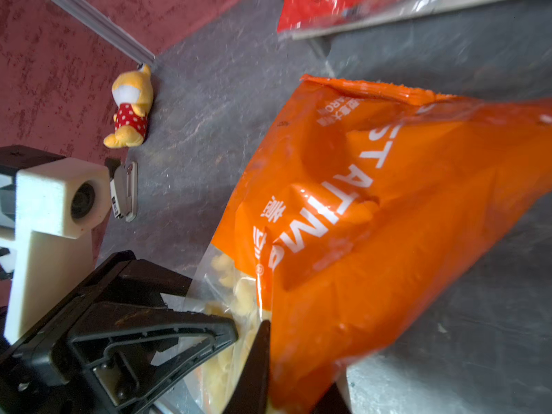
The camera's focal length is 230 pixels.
Measured from the camera, the spot at pixel (70, 175) is 12 centimeters away.
The camera is separated from the spot at pixel (159, 386) by 15 centimeters.
The spot at pixel (317, 152) and the spot at pixel (493, 284) sit about 17 centimeters from each other.
Measured in 3D, the distance from the spot at pixel (108, 129) to the spot at pixel (290, 233) is 76 centimeters.
Taking depth into account, the spot at pixel (159, 386) and the spot at pixel (27, 366) are 7 centimeters apart.
